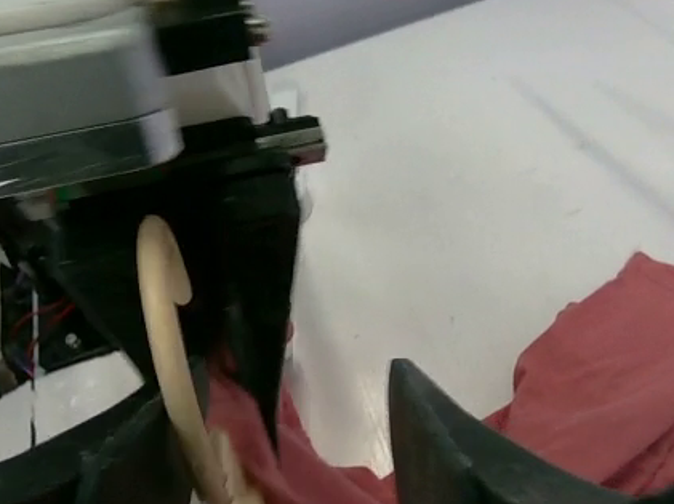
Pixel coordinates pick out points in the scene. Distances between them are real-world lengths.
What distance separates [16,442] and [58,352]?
0.268 feet

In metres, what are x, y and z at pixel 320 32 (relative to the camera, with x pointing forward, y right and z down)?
(0.824, -0.021, -0.281)

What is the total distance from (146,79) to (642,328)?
0.435 meters

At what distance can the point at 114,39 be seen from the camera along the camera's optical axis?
0.323ft

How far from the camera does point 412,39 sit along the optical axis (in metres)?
0.782

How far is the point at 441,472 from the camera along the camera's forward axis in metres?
0.082

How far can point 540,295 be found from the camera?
50.3 cm

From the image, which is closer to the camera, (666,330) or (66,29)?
(66,29)

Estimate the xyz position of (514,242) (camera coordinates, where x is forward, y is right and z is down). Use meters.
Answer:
(0.544, 0.152, -0.008)

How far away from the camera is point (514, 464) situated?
0.082 m

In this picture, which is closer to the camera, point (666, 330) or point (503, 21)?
point (666, 330)

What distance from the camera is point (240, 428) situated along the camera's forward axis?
192 millimetres

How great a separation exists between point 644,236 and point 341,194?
0.270 metres

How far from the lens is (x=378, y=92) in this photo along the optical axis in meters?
0.721

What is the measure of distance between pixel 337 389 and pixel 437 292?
0.119 m

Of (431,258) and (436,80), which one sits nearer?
(431,258)

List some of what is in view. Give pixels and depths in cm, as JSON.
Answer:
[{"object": "t-shirt", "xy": [658, 344], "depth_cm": 43.9}]

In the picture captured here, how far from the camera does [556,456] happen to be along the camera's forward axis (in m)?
0.404
